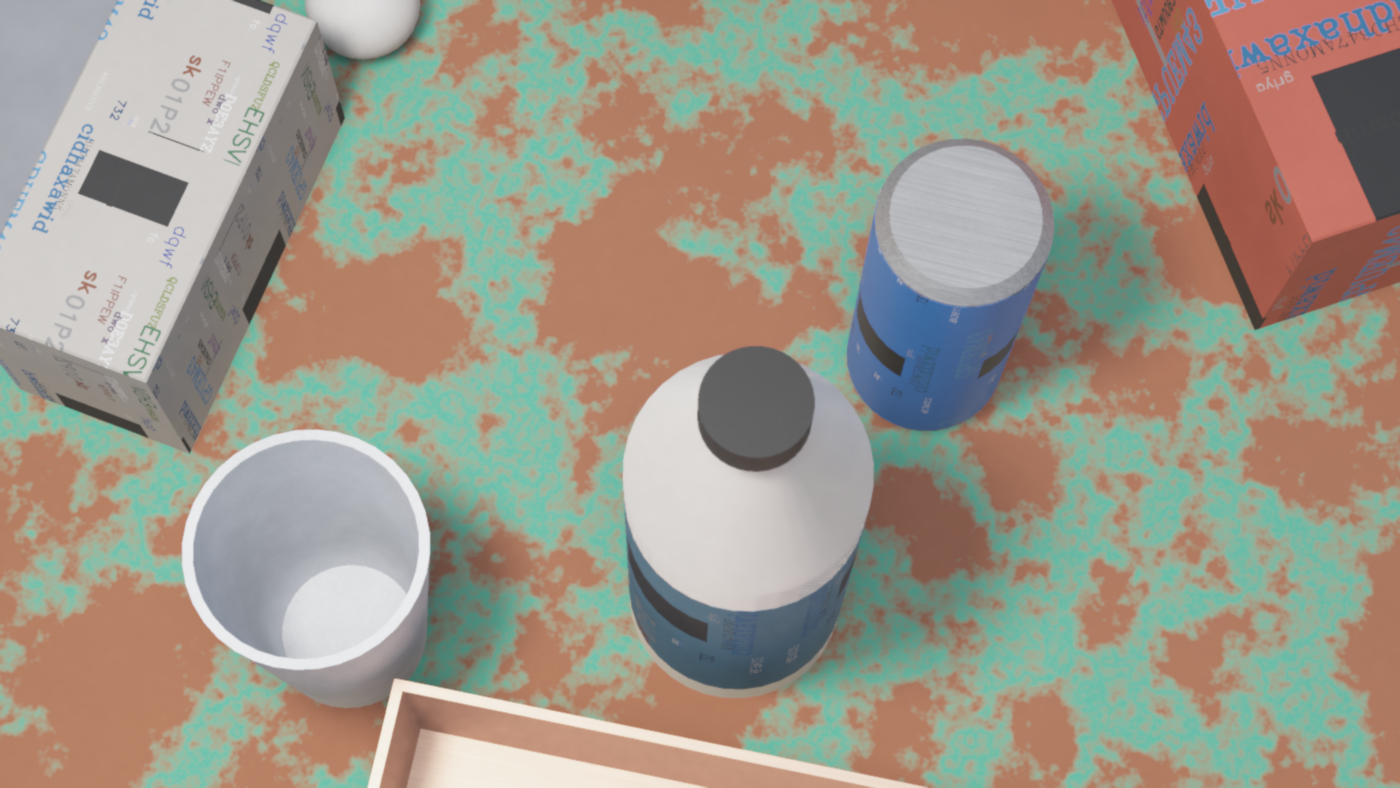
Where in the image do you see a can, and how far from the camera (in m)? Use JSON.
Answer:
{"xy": [946, 281], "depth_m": 0.762}

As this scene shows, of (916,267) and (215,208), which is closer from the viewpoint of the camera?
(916,267)

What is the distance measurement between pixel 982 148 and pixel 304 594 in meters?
0.270

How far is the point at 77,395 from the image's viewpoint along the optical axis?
2.829ft

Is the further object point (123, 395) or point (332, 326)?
point (332, 326)

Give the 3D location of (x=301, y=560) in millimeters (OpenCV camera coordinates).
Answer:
(-129, 54, 849)

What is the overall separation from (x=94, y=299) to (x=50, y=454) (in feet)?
0.292

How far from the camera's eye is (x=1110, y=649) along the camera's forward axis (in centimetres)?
86.7

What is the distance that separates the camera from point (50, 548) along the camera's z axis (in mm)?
872

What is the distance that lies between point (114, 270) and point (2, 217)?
0.833 meters

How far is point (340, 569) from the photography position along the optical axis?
0.867 m

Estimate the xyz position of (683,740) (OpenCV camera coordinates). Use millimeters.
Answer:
(-5, 104, 789)

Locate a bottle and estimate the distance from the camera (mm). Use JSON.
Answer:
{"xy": [743, 519], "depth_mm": 698}

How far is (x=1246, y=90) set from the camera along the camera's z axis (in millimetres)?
835

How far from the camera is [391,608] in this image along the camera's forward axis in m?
0.864

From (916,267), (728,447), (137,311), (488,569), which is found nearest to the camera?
(728,447)

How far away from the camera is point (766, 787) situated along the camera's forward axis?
0.824 metres

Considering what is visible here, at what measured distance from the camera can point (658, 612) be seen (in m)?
0.787

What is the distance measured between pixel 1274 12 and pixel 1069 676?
0.741 ft
